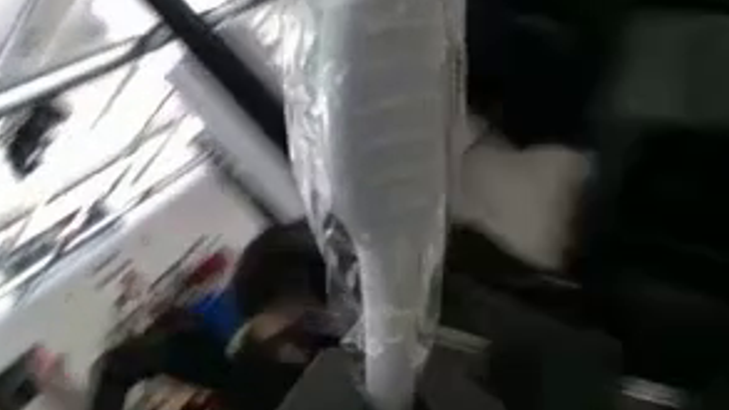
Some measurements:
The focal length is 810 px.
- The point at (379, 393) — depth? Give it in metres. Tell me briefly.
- It's 0.090 m away.
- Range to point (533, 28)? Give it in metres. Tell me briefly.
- 0.240 m or so.
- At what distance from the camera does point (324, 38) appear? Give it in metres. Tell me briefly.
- The depth is 0.087 m.
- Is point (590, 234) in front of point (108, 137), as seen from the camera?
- yep
